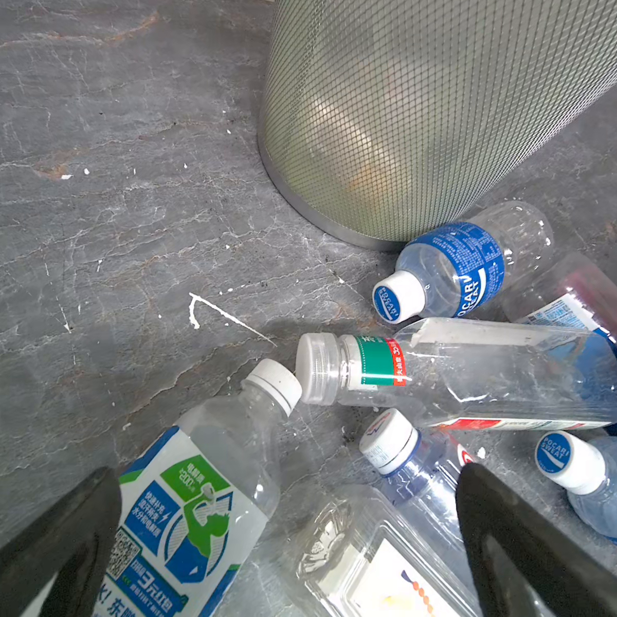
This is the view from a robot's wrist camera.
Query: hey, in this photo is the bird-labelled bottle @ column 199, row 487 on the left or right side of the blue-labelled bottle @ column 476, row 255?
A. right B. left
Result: B.
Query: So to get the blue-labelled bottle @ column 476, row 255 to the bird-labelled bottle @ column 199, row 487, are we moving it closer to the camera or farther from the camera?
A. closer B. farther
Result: A.
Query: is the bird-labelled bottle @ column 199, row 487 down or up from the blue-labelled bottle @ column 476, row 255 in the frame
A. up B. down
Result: B.
